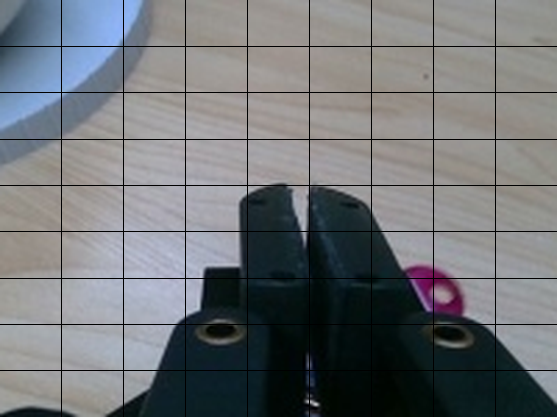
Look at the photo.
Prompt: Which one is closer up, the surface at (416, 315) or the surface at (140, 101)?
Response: the surface at (416, 315)

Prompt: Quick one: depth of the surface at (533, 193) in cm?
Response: approximately 20.6 cm

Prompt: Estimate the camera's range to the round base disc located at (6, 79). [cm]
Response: approximately 21.1 cm

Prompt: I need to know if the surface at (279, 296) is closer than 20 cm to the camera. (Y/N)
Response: Y

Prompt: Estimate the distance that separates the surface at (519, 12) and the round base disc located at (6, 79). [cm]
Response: approximately 20.8 cm

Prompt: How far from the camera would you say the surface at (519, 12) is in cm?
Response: approximately 26.1 cm

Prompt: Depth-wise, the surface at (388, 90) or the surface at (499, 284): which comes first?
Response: the surface at (499, 284)

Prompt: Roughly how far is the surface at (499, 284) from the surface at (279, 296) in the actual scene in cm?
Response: approximately 12.6 cm

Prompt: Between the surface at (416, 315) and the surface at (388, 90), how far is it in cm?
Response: approximately 16.7 cm

